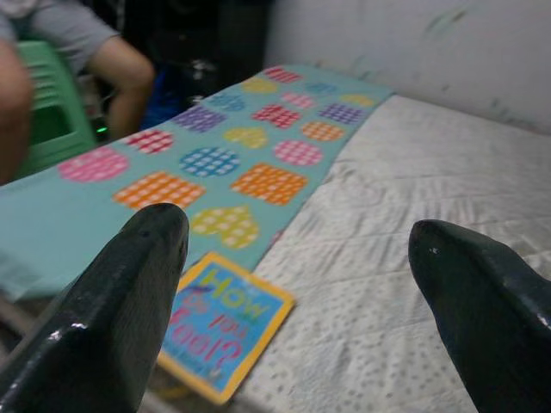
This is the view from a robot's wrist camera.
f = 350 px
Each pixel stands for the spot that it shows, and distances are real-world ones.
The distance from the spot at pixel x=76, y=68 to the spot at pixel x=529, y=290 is 122.8 cm.
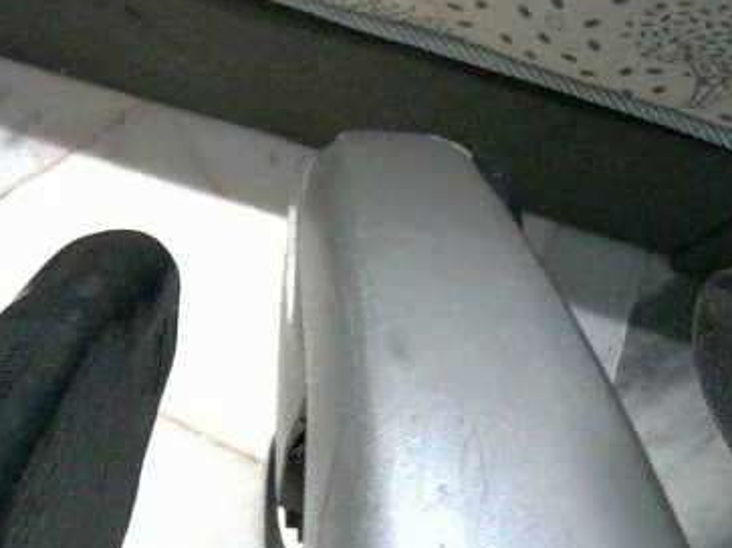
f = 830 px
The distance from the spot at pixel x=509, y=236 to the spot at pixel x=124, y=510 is 13.0 cm.
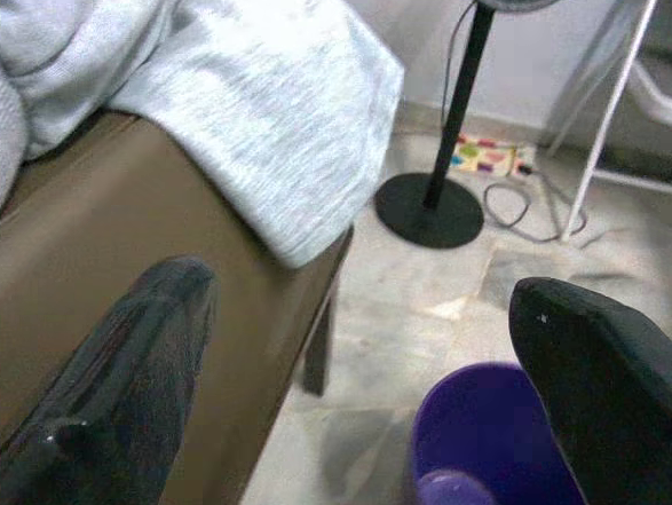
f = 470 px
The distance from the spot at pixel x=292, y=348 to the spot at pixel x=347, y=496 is 55.9 cm.
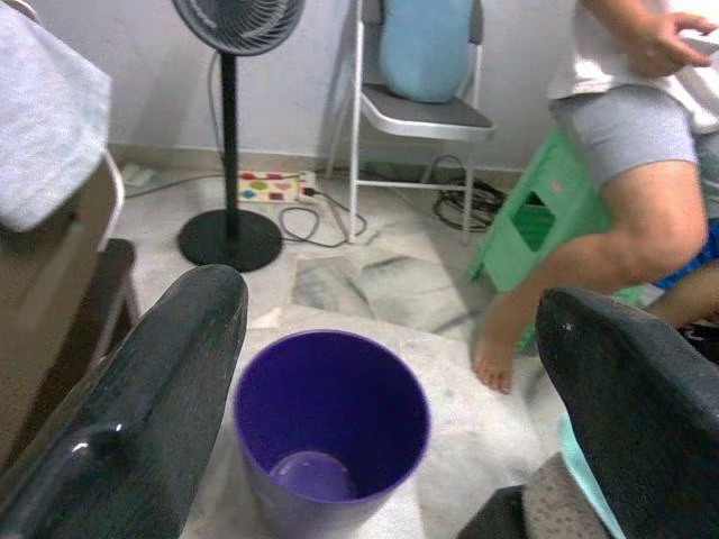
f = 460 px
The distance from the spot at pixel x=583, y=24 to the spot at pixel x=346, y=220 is 81.7 cm.
